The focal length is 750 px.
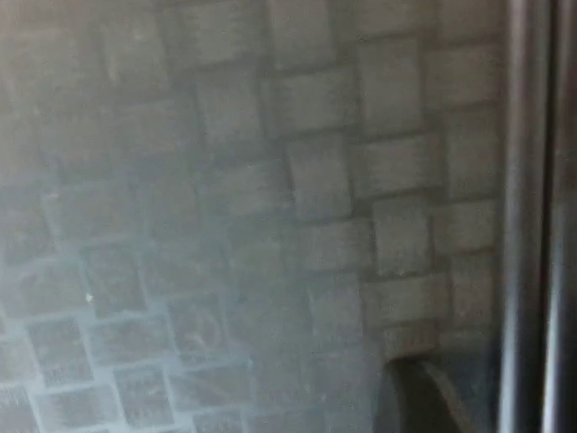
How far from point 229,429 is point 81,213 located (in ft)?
0.146

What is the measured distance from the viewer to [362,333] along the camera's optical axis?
116 mm

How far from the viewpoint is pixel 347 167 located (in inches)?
4.12

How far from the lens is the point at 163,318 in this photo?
11.3 centimetres

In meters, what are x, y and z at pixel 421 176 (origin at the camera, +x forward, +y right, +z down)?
(0.106, 0.018, -0.005)

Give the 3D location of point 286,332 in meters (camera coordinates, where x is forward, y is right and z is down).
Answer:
(0.116, 0.000, 0.018)

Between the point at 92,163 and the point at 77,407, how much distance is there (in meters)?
0.042

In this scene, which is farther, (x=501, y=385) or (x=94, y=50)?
(x=501, y=385)

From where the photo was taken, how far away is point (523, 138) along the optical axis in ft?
0.341

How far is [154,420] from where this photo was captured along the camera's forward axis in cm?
12.1

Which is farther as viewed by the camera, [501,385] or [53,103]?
[501,385]

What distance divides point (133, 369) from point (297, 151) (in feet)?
0.143

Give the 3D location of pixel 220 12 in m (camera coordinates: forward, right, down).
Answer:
(0.095, -0.009, -0.026)

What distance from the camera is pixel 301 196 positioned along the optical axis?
106 mm

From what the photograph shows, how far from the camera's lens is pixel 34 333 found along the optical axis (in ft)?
0.367

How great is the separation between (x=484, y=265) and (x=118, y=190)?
0.054 meters

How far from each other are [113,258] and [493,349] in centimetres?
5.8

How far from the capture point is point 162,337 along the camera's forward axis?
4.50 inches

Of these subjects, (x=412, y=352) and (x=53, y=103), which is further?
(x=412, y=352)

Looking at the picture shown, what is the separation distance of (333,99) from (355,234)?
0.020 m

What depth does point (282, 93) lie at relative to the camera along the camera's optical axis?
0.328ft
